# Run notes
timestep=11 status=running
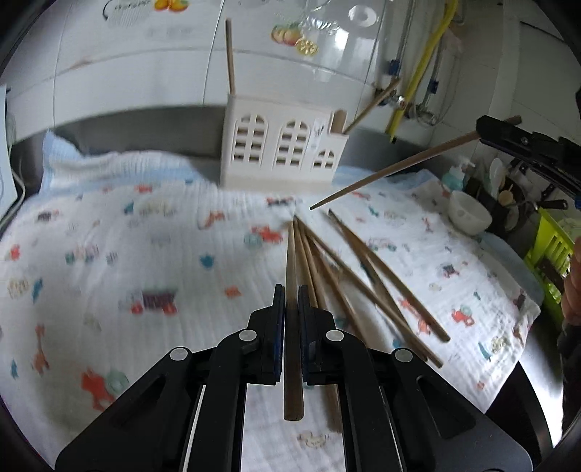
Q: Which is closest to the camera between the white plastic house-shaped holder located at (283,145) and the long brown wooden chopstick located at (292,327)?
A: long brown wooden chopstick
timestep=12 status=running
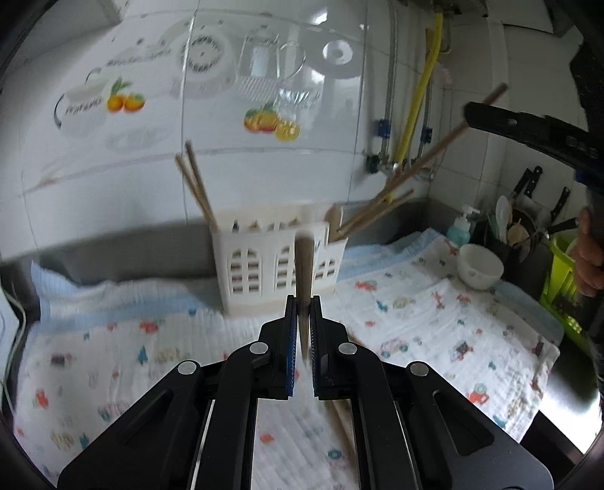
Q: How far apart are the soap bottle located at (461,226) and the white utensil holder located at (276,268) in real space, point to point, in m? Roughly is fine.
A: 0.48
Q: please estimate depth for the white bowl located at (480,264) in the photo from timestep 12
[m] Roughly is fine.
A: 0.45
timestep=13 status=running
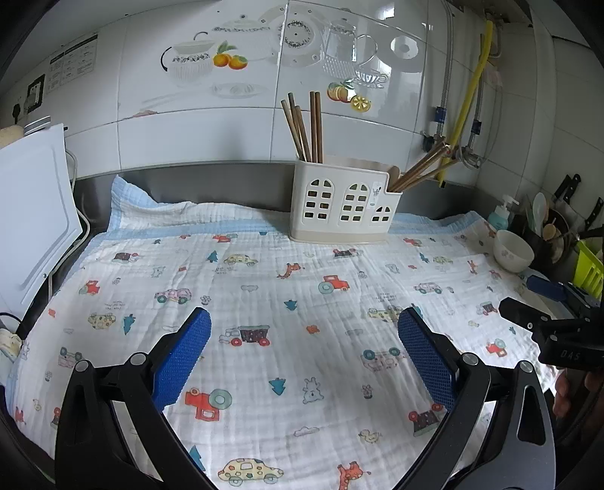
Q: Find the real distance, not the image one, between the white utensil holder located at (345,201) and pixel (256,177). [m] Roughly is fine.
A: 0.18
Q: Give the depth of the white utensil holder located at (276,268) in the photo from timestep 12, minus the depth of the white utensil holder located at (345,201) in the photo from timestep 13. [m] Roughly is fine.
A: -0.07
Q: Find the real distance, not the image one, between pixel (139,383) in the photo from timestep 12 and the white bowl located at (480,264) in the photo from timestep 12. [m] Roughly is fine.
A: 0.70
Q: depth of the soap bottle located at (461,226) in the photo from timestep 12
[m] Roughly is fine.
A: 0.50
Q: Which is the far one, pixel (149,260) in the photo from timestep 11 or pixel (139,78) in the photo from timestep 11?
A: pixel (139,78) in the photo from timestep 11
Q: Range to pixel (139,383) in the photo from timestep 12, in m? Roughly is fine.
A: 0.19
